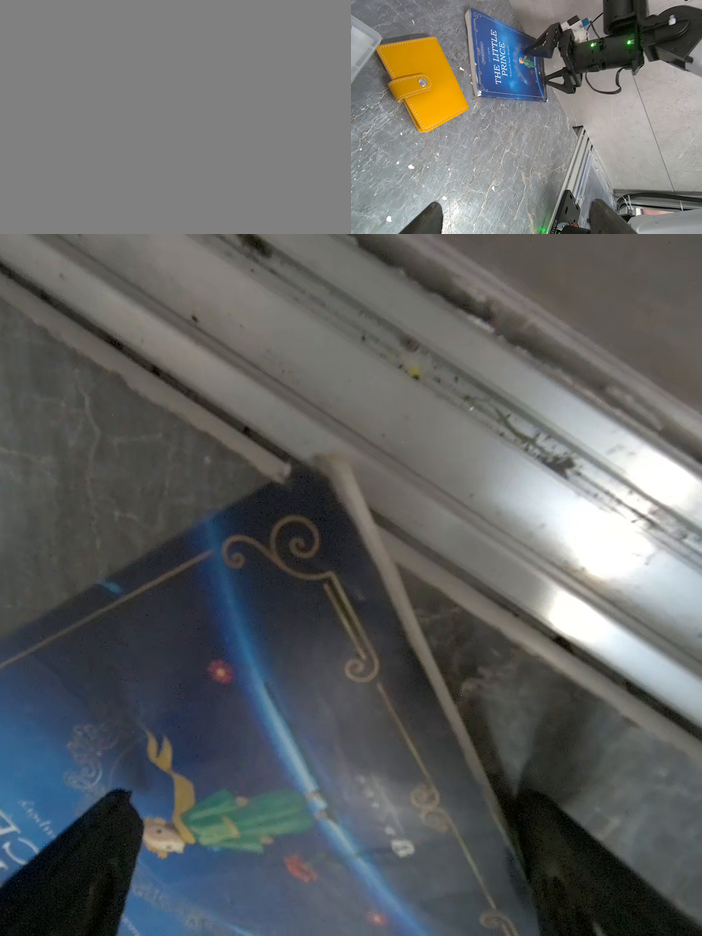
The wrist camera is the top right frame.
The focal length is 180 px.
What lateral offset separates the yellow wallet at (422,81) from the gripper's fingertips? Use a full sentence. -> The side offset from the fingertips to the yellow wallet at (422,81) works out to 116 millimetres left.
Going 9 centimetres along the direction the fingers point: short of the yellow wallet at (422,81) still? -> yep
